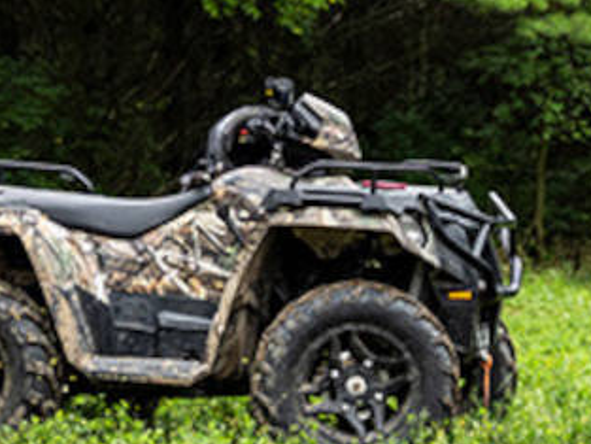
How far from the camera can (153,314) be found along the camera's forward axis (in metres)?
8.52

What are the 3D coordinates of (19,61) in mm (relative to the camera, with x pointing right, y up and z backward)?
(-2835, 1670, -26047)

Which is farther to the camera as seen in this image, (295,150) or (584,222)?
(584,222)

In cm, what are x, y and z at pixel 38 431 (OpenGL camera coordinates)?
(-81, -67, -803)

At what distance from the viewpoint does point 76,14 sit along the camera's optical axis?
86.4 ft

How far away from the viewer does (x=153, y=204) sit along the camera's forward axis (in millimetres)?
8639

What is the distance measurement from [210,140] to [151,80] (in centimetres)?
1727

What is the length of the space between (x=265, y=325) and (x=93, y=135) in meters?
17.1

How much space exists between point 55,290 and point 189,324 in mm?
463

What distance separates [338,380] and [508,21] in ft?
56.2

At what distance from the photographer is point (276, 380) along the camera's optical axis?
813 cm

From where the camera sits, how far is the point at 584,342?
44.1 ft

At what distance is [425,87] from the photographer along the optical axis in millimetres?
26804

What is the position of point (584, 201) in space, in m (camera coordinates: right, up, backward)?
(3.14, 0.22, -26.69)

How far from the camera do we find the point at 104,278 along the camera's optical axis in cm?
851

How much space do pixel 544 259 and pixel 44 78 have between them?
18.7 feet

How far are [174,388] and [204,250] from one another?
1.58ft

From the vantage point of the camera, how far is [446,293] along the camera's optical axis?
858cm

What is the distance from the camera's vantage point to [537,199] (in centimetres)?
2552
